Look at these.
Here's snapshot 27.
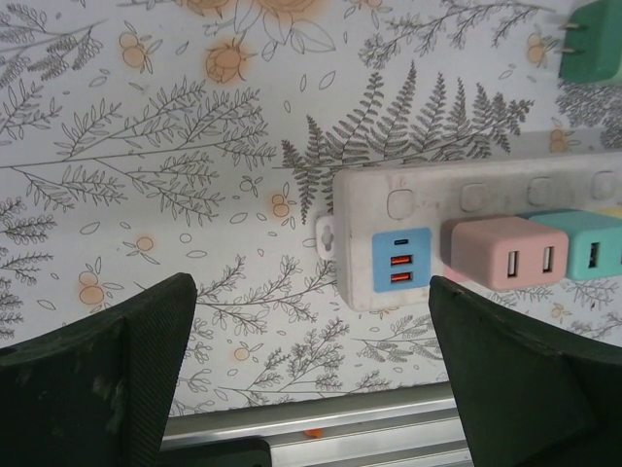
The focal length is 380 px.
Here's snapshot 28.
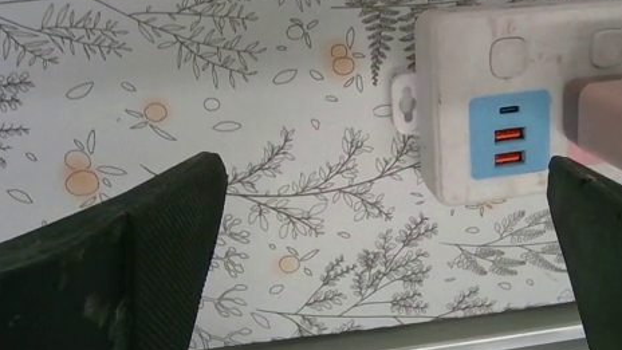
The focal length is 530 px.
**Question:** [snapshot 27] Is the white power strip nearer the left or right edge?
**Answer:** right

